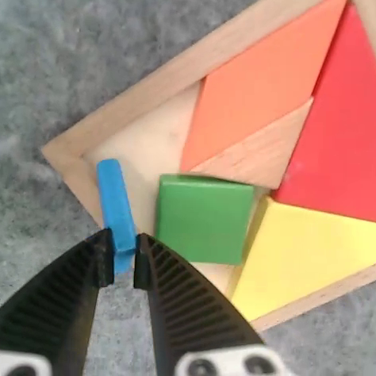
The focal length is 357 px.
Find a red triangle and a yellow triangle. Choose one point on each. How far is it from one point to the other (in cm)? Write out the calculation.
Red triangle: pixel (350, 130), depth: about 12.5 cm
Yellow triangle: pixel (315, 249), depth: about 14.4 cm
Gap across the image: about 4.5 cm
Depth gap = 14.4 - 12.5 = 1.9 cm
Total distance = sqrt(gap across the image^2 + depth gap^2) = sqrt(4.5^2 + 1.9^2) = 4.9 cm
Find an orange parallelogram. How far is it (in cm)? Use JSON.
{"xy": [259, 85], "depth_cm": 12.0}
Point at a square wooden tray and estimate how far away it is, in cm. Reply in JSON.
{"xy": [57, 151], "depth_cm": 13.3}
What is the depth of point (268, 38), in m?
0.12
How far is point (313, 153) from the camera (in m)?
0.13
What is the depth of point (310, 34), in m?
0.11
